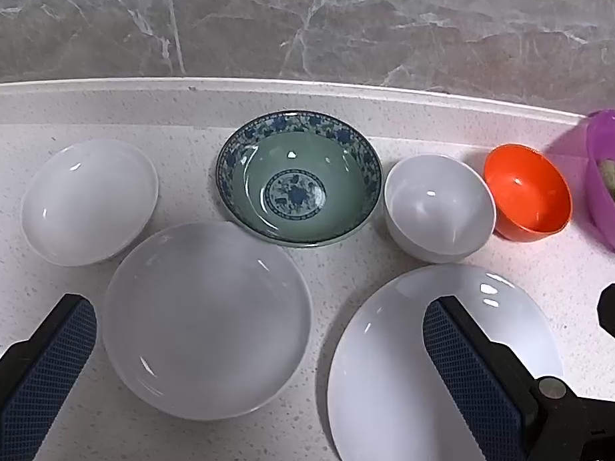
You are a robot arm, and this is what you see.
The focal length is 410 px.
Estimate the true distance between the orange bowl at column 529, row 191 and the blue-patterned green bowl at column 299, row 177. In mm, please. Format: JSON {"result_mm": 273}
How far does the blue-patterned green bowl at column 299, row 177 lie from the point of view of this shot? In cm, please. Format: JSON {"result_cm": 41.3}
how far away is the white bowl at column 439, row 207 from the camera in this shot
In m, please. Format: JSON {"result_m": 0.413}
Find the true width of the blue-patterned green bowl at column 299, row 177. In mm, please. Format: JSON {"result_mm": 160}
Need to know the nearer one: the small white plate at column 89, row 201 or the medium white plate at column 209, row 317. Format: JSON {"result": "medium white plate"}
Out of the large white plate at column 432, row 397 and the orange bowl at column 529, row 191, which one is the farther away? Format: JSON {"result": "orange bowl"}
